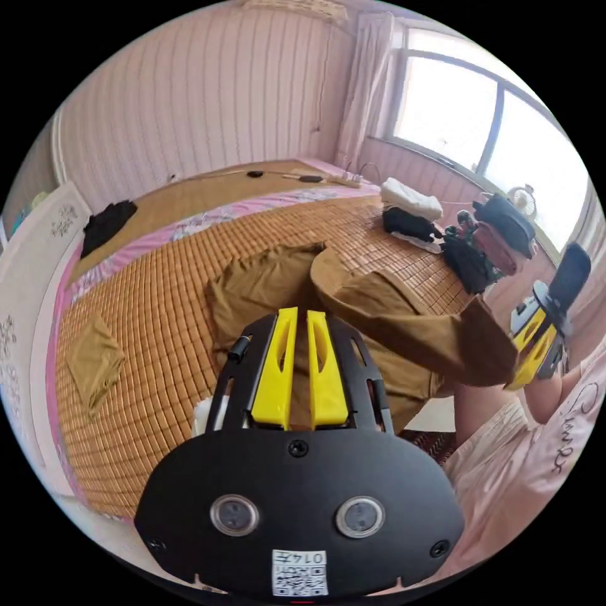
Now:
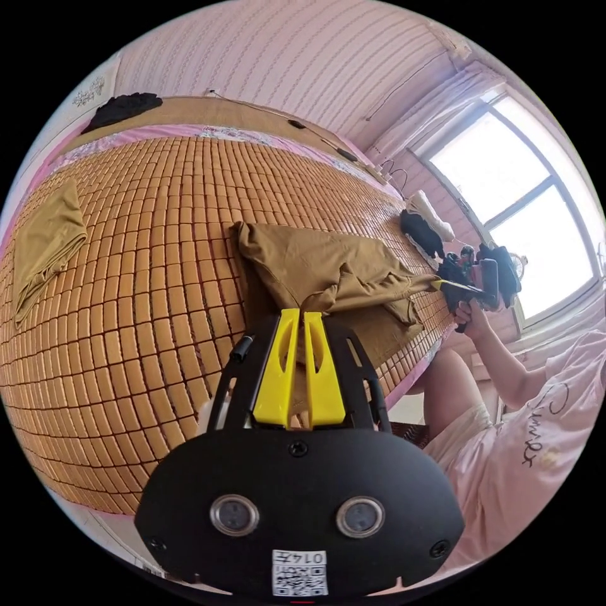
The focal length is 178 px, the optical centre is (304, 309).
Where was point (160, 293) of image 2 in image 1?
moved
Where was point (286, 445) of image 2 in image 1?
on the gripper
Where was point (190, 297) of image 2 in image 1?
moved
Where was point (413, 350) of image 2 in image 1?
hidden
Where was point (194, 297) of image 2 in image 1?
moved
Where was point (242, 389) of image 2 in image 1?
on the gripper
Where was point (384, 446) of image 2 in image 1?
on the gripper
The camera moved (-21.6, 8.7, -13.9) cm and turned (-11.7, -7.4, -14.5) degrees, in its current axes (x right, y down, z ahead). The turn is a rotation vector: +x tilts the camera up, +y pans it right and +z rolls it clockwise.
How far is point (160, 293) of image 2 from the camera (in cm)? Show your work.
Same point in image 1: it moved, so can't triangulate
Depth by eye ≈ 18.8 cm
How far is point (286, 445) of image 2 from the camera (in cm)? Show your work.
Same point in image 1: it moves with the camera, so can't triangulate
Depth by eye ≈ 4.6 cm
